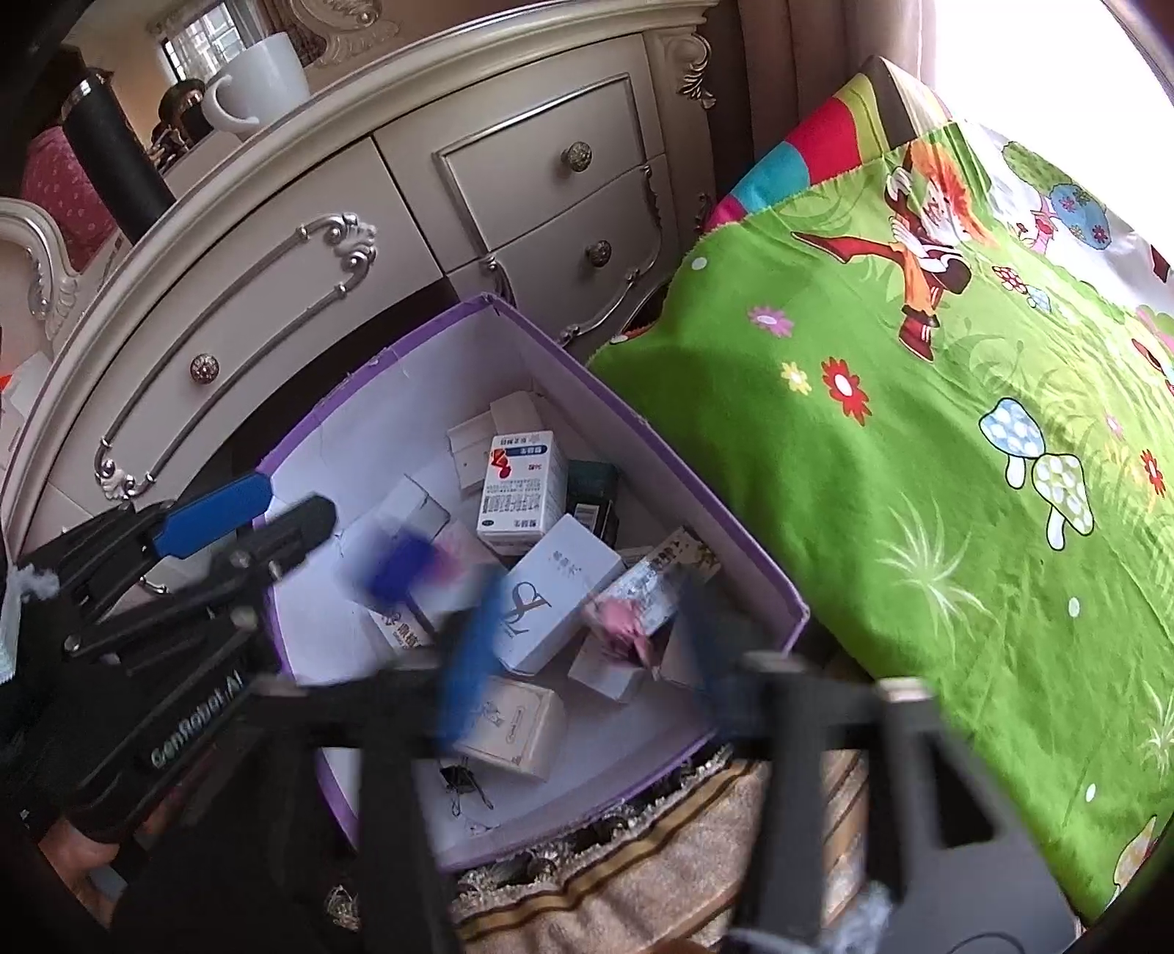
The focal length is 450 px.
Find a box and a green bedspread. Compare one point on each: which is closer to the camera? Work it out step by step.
Box: pixel (569, 564), depth ≈ 23.1 cm
Green bedspread: pixel (915, 369), depth ≈ 20.3 cm
Depths: 20.3 < 23.1
Closer to the camera: green bedspread
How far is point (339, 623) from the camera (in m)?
0.284
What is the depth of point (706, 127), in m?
0.395
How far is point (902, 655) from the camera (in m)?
0.138
